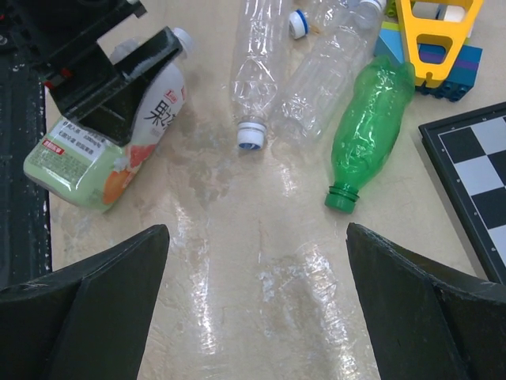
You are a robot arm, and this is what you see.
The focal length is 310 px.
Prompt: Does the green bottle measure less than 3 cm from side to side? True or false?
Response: false

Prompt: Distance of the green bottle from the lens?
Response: around 30.3 cm

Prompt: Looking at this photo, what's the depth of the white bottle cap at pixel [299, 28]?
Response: around 38.9 cm

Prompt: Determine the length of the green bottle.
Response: around 15.4 cm

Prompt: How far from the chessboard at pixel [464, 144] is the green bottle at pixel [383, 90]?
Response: around 10.5 cm

